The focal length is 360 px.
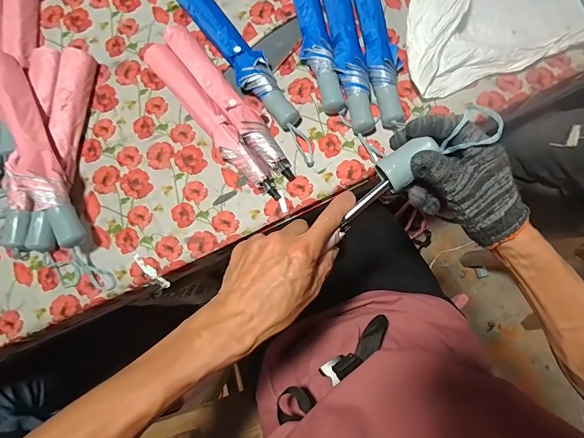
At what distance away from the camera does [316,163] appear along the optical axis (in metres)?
0.601

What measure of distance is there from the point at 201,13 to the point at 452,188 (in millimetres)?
560

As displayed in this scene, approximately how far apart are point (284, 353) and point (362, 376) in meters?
0.176

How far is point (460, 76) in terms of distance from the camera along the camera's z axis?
0.599 metres

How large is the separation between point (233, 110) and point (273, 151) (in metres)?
0.096

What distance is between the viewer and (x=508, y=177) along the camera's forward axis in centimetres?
31.8

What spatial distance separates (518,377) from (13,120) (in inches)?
57.41

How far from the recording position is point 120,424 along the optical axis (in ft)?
0.897

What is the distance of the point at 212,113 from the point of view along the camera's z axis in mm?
611

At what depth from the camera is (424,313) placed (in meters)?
0.489

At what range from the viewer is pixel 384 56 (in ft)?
1.947

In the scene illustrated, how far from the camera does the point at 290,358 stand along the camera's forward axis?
499mm

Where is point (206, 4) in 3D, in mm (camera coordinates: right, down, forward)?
(-150, -381, 654)

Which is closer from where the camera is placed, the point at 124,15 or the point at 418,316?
the point at 418,316

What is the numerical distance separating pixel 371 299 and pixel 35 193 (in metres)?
0.532

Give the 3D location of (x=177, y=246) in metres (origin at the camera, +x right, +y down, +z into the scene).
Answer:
(-0.185, 0.045, 0.604)

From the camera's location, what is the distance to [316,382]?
440 mm

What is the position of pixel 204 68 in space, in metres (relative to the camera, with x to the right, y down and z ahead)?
(-0.147, -0.256, 0.627)

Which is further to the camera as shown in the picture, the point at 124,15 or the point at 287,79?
the point at 124,15

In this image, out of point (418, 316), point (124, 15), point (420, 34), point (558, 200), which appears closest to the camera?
point (418, 316)

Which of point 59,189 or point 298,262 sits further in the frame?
point 59,189

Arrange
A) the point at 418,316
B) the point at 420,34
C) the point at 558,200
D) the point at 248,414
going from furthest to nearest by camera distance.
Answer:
the point at 558,200
the point at 248,414
the point at 420,34
the point at 418,316

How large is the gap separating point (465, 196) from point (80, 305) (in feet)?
1.954
